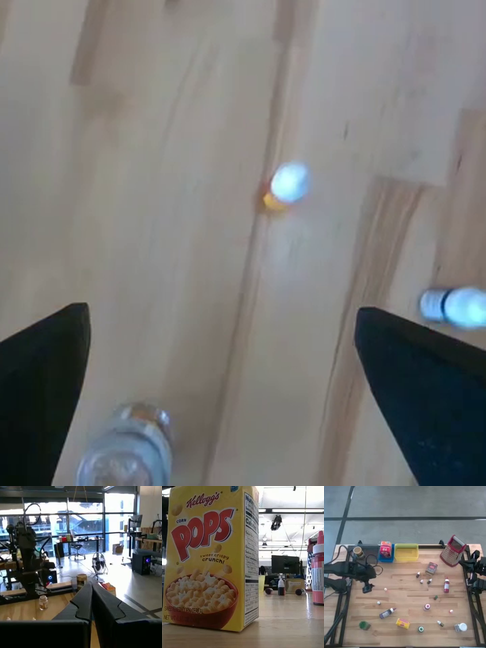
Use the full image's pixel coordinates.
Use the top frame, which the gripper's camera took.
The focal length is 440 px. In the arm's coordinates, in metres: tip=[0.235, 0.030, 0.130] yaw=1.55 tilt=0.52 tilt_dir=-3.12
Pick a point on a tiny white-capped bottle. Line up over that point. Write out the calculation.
Tiny white-capped bottle: at (291, 183)
Where the gripper would land: (210, 325)
Offset right in the image: about 0.038 m
Offset up in the image: about 0.066 m
Image right, in the arm's axes = (cos(yaw), sin(yaw)) = (cos(1.55), sin(1.55)) = (0.021, 1.000)
Image up, in the arm's axes = (-sin(yaw), cos(yaw)) = (-1.000, 0.021)
Move = offset right * image right + offset up * image up = 0.038 * (0.021, 1.000) + 0.066 * (-1.000, 0.021) = (-0.065, 0.039) m
Target = tip + move = (0.235, 0.030) + (-0.065, 0.039) = (0.170, 0.069) m
Length of the move = sqrt((-0.065)^2 + 0.039^2) = 0.076 m
Lined up before the move (within 0.02 m)? 0.076 >= 0.02, so no
